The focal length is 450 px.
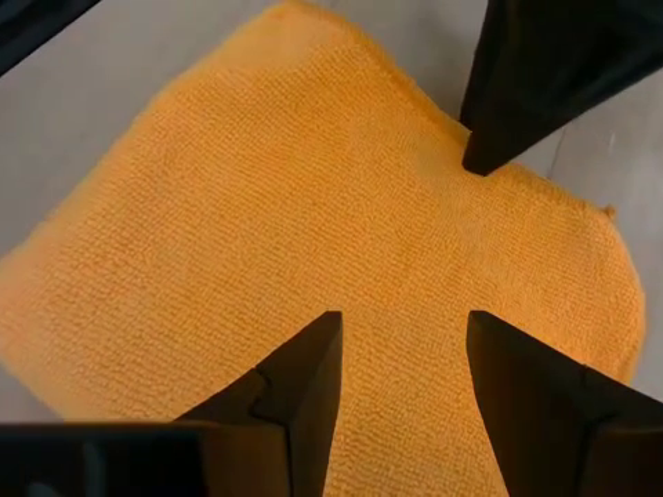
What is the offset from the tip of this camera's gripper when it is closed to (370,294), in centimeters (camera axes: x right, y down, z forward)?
(-0.5, -0.3, 5.5)

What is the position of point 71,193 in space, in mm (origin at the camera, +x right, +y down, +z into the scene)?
(-84, -18, 152)

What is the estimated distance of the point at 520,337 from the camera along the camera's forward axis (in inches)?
3.40

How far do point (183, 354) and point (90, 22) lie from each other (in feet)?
0.426

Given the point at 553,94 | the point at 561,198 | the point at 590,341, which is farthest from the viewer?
the point at 561,198

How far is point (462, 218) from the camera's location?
18.0cm

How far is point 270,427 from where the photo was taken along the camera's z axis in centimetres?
5.6

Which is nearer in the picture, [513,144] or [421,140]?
[513,144]

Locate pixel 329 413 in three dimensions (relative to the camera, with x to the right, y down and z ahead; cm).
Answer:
(0.0, 3.2, 8.8)

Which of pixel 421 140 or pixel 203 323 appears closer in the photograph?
pixel 203 323

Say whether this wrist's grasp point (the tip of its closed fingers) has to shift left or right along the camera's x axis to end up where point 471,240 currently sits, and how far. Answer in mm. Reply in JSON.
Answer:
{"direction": "right", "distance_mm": 37}

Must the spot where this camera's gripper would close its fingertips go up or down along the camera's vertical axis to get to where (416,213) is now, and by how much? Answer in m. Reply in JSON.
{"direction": "up", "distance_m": 0.033}

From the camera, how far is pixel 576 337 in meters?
0.171

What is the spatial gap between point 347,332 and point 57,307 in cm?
8.8

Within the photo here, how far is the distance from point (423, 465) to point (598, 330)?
9.1cm

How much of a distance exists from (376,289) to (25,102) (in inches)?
5.33

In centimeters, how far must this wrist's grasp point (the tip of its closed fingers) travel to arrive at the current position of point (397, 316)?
5.4

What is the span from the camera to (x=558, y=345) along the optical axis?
16.8 cm

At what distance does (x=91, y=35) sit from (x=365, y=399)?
0.166 meters

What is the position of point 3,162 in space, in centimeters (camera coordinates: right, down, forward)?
(-10.4, -2.7, 15.2)

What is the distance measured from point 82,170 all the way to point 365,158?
0.100 meters

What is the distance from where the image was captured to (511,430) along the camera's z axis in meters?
0.080

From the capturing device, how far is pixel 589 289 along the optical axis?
0.179m

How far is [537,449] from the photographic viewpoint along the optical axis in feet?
0.232

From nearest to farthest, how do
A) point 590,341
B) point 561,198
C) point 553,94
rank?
point 553,94 → point 590,341 → point 561,198

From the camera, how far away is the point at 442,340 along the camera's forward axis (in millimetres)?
161
